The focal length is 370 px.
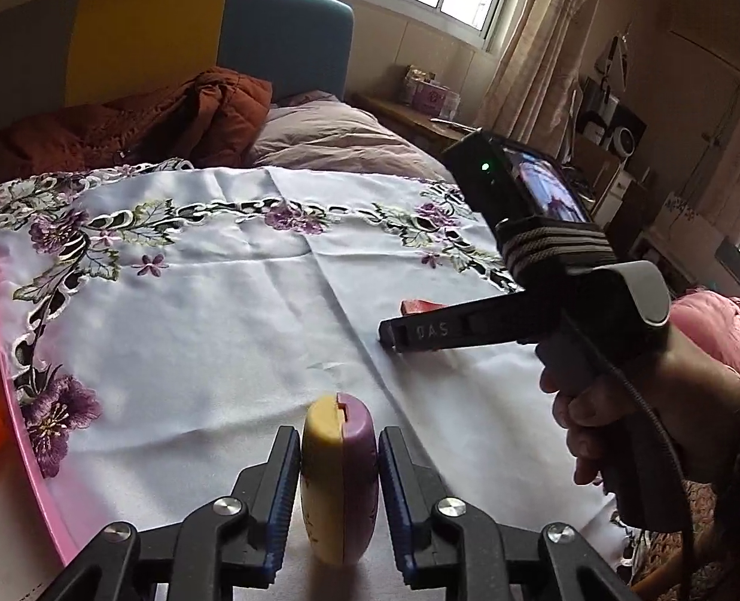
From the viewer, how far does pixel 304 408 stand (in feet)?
0.632

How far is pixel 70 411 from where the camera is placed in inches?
5.30

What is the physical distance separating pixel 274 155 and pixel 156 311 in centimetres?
46.4

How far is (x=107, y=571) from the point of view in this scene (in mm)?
42

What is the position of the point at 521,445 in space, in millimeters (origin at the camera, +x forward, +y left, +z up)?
(218, -103, -94)

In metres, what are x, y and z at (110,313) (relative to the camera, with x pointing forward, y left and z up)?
(0.193, 0.164, -0.004)

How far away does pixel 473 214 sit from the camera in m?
0.543

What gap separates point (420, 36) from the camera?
1.225 m

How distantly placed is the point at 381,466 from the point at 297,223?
287 mm

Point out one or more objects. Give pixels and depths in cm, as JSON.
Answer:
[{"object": "yellow-and-purple case", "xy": [341, 478], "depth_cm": 10.1}, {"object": "embroidered tablecloth", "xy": [227, 304], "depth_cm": 23.6}]

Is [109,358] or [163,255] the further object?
[163,255]

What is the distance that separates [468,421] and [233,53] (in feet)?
3.103

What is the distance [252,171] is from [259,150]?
0.221 metres

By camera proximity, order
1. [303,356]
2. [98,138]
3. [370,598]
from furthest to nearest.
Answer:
[98,138]
[303,356]
[370,598]

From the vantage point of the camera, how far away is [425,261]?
1.233ft

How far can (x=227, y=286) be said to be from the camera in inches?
9.86

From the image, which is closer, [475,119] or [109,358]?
[109,358]

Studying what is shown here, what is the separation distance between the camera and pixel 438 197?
0.546 metres
